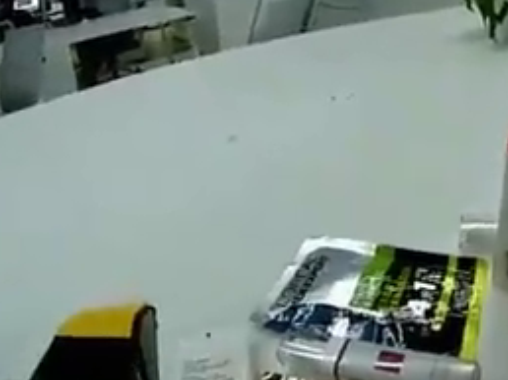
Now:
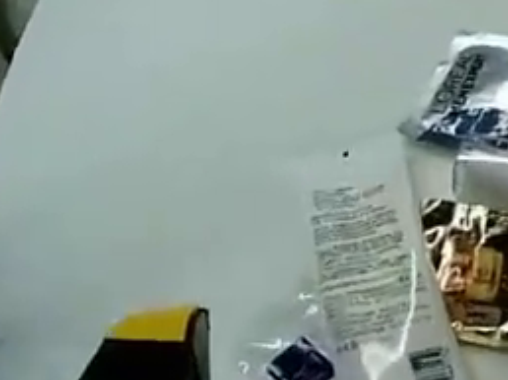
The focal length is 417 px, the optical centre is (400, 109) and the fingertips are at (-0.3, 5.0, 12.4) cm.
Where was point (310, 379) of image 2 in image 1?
out of view
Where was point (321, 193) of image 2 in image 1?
[188, 362]
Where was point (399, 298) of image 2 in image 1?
out of view
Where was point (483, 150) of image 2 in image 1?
[302, 340]
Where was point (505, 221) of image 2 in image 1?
out of view
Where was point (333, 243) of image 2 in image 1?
out of view
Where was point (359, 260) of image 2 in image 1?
out of view
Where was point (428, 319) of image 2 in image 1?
out of view
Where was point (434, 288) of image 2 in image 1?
out of view
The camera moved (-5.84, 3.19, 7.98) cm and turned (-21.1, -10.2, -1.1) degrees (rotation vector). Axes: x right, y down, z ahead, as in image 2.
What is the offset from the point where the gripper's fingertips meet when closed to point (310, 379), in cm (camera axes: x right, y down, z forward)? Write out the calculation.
In image 1: out of view, so can't triangulate
Estimated depth ≈ 13.9 cm
Right of the camera ≈ -3.7 cm
Down from the camera ≈ 10.8 cm
From the fingertips = (right, down, depth) - fingertips = (-3.7, 10.8, 13.9) - (-0.3, 5.0, 12.4) = (-3.4, 5.8, 1.5) cm
Would the fingertips close on that exact spot? no
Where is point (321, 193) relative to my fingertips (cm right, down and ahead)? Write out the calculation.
In image 1: (188, 362)
Lens distortion: too large to triangulate
Estimated depth ≈ 18.6 cm
Right of the camera ≈ -3.6 cm
Down from the camera ≈ 3.9 cm
From the fingertips = (right, down, depth) - fingertips = (-3.6, 3.9, 18.6) - (-0.3, 5.0, 12.4) = (-3.3, -1.1, 6.2) cm
Would the fingertips close on that exact spot? no
